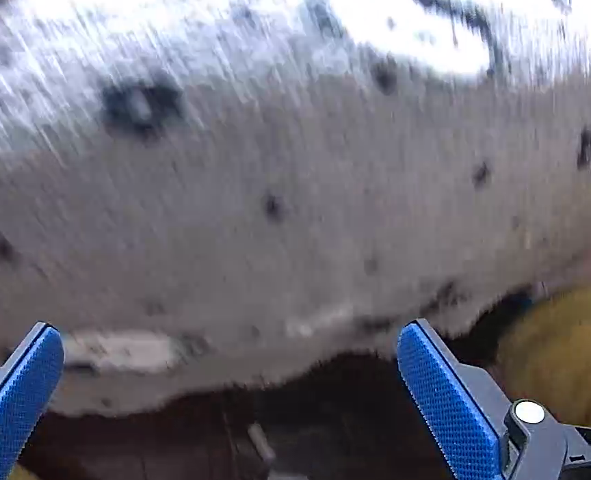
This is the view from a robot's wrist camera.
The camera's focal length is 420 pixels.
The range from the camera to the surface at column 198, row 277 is 16 centimetres.
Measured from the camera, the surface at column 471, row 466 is 7 centimetres away.
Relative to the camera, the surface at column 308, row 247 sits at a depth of 17 centimetres.
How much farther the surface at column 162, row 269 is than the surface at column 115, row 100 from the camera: 2 centimetres.
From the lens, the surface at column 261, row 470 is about 47 centimetres away.
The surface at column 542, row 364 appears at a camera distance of 42 centimetres.
